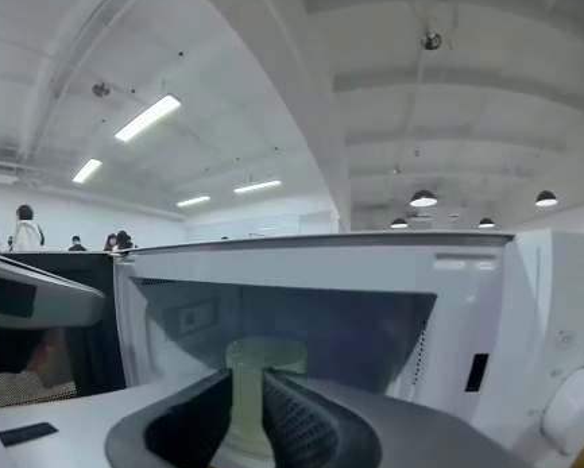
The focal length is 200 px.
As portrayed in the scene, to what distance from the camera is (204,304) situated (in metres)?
0.335

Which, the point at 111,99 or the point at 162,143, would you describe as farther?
the point at 162,143

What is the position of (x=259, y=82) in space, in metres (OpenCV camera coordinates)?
(-0.419, -2.510, 3.048)

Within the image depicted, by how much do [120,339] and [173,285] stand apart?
0.359 ft

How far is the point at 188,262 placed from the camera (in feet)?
0.479

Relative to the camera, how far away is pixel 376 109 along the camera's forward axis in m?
3.777

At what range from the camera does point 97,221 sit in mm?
4230

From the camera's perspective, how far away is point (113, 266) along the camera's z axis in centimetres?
17.7

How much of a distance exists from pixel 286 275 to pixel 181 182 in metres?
7.228

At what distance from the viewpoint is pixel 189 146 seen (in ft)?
14.456

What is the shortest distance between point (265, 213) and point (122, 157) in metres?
4.422

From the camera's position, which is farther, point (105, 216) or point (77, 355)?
point (105, 216)

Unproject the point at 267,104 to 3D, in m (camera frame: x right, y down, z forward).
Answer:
(-0.361, -2.436, 3.594)

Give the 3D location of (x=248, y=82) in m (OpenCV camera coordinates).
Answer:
(-0.589, -2.513, 3.014)

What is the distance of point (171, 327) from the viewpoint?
0.844ft

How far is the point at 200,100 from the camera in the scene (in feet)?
10.319

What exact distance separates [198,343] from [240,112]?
4.332 metres

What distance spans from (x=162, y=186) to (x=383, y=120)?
21.400ft

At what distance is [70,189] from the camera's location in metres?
3.481

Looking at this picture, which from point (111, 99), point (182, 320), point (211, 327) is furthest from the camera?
point (111, 99)

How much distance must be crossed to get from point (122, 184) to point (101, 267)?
22.650 ft

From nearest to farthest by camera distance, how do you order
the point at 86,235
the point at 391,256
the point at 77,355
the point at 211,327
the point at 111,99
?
the point at 391,256, the point at 77,355, the point at 211,327, the point at 111,99, the point at 86,235

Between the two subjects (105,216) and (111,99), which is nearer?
(111,99)
